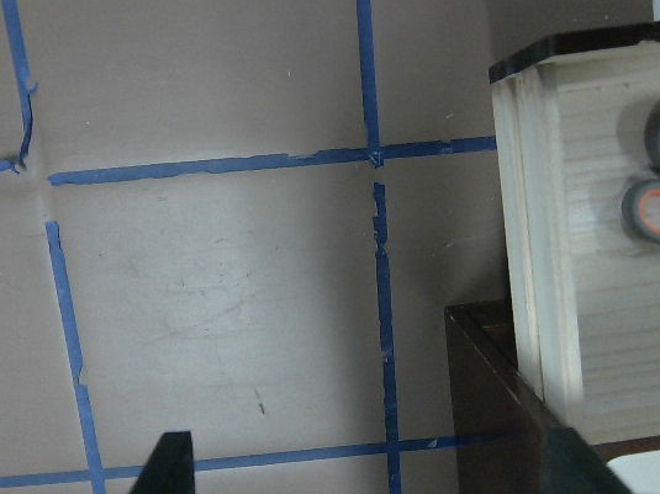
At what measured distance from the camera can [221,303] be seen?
43.5 cm

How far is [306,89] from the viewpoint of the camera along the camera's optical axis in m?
0.405

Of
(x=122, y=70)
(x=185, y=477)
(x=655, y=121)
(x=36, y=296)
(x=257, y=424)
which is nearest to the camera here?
(x=185, y=477)

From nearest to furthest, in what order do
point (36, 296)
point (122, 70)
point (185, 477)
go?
point (185, 477) → point (122, 70) → point (36, 296)

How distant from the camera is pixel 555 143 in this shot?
265mm

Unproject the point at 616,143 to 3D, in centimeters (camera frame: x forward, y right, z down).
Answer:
(31.0, 15.4, -5.6)

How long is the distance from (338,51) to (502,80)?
5.66 inches

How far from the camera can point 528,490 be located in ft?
1.017

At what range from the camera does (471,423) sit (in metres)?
0.407

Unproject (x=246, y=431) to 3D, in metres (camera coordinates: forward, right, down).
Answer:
(0.459, -0.067, 0.148)

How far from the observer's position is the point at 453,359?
1.428 ft

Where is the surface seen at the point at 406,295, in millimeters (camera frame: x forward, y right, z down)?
(442, 59, 37)

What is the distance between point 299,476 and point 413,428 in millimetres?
102

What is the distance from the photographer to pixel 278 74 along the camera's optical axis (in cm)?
40.2

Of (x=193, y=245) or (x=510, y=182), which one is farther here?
(x=193, y=245)

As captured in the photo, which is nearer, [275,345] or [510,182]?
[510,182]

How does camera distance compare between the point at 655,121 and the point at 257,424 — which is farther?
the point at 257,424

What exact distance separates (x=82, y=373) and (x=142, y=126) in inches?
7.77

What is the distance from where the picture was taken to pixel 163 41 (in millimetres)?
393

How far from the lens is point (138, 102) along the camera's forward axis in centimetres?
40.1

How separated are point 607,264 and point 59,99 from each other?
0.370 m

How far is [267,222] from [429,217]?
0.122 metres

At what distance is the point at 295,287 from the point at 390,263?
0.075 meters
